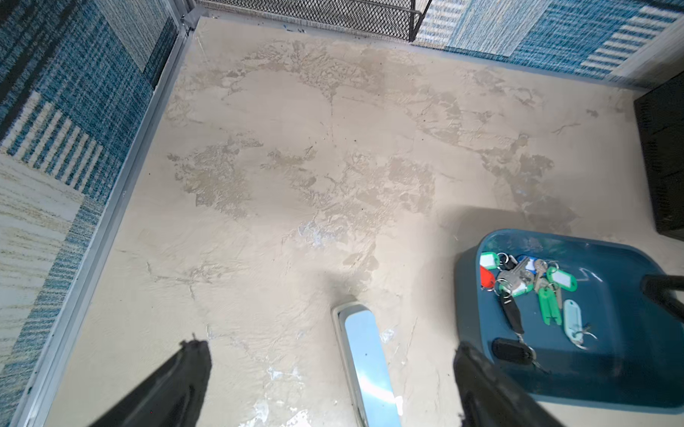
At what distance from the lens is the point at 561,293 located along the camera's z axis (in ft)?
1.203

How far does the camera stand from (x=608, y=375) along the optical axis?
1.118ft

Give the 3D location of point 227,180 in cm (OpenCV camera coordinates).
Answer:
(-16.3, -4.5, 35.5)

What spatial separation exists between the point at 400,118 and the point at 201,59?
347mm

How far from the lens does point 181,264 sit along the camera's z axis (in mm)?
313

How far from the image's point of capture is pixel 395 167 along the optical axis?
39.5 cm

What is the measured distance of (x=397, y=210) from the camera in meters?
0.373

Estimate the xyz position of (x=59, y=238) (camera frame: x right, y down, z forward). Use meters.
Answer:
(-0.349, 0.029, 0.299)

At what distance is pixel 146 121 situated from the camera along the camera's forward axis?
39.6 cm

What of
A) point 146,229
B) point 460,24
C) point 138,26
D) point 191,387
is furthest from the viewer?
point 460,24

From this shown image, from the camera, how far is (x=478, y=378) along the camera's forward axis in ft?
0.284

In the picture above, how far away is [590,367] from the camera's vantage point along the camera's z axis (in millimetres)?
342

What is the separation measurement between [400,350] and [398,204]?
180mm

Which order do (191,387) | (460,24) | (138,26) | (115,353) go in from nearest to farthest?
(191,387) < (115,353) < (138,26) < (460,24)

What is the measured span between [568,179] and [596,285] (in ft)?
0.514

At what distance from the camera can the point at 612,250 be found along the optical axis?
0.338 metres

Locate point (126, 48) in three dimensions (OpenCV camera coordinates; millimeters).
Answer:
(-323, -232, 364)

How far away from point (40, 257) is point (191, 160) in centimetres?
19.6

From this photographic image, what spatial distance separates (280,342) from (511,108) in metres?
0.515

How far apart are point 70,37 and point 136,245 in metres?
0.243

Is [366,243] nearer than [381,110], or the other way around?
[366,243]

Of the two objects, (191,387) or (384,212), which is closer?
(191,387)

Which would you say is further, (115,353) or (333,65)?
(333,65)
